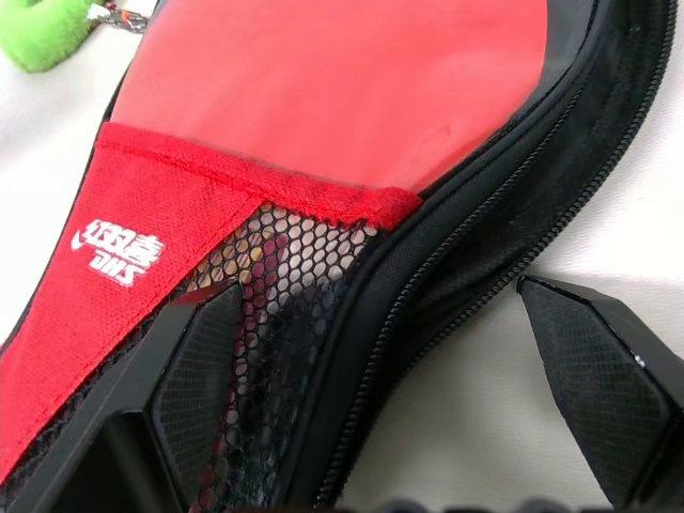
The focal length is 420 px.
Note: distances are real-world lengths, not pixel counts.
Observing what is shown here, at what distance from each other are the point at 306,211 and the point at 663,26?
0.11 metres

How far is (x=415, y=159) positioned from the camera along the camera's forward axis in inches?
4.08

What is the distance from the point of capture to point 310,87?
12.4 centimetres

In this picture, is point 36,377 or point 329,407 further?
point 36,377

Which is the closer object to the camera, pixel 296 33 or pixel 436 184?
pixel 436 184

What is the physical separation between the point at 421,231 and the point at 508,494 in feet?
0.20

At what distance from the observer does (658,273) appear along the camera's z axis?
0.10 meters

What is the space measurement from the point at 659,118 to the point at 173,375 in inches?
5.11

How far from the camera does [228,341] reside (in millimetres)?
95

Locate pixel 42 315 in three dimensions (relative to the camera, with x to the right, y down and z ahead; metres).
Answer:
(-0.086, 0.017, 0.122)

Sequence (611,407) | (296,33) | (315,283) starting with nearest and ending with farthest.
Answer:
(611,407)
(315,283)
(296,33)

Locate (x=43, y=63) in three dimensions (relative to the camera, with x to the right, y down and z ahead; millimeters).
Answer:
(-165, -109, 234)

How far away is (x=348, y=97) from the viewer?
0.388ft

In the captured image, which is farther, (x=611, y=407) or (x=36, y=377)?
(x=36, y=377)

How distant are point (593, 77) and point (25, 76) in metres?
0.28

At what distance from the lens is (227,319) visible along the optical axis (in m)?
0.10

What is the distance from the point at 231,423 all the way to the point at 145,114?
0.342ft

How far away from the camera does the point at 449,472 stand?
0.10m

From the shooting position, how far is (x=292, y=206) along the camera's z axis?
107 millimetres

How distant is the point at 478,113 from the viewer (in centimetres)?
10.4

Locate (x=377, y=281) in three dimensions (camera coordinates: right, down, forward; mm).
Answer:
(9, 5, 90)

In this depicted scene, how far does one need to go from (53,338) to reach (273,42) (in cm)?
11.1

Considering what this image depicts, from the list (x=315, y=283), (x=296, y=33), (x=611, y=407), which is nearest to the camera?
(x=611, y=407)
